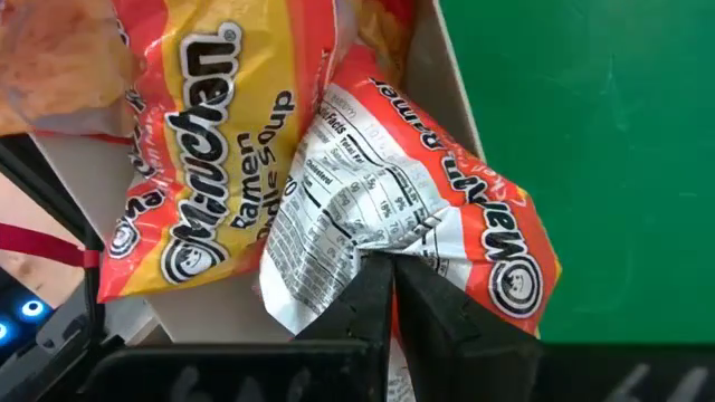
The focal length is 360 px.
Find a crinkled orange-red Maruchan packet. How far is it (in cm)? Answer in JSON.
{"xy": [393, 191], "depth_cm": 9.6}
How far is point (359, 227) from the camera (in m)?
0.096
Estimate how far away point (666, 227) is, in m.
0.173
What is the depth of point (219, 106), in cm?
9.3
